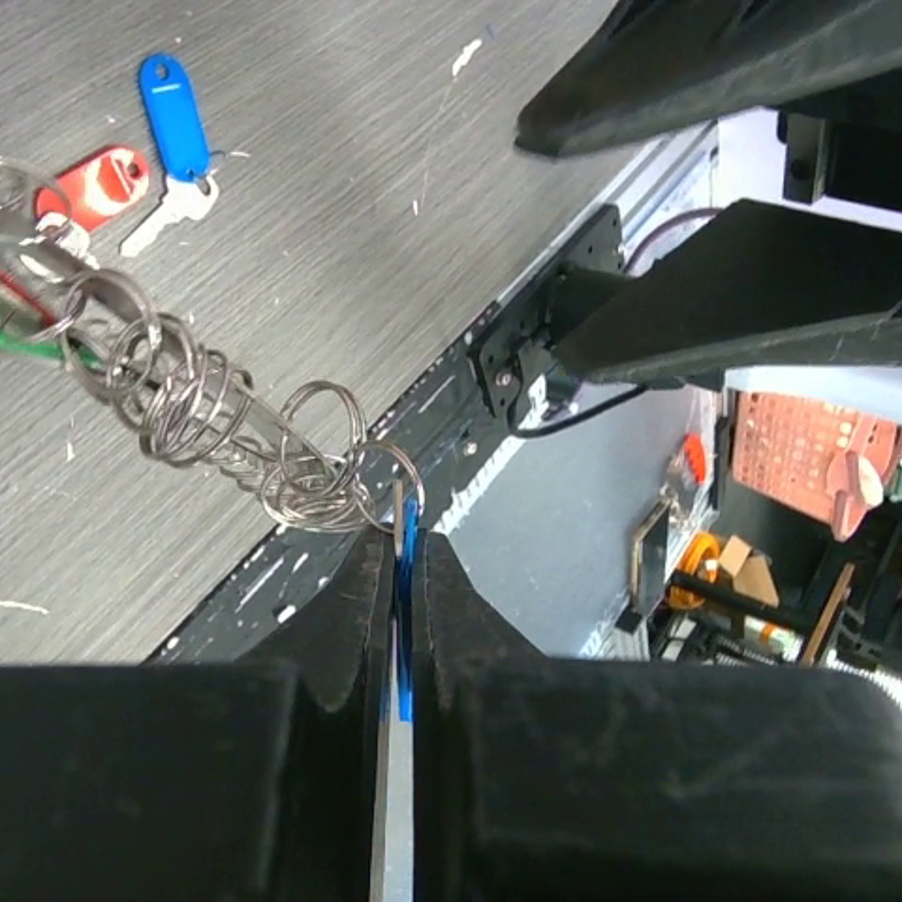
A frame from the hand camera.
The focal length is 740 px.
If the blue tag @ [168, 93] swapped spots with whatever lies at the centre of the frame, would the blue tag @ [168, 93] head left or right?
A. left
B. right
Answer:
B
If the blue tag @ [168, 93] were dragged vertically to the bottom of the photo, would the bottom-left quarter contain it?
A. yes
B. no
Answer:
A
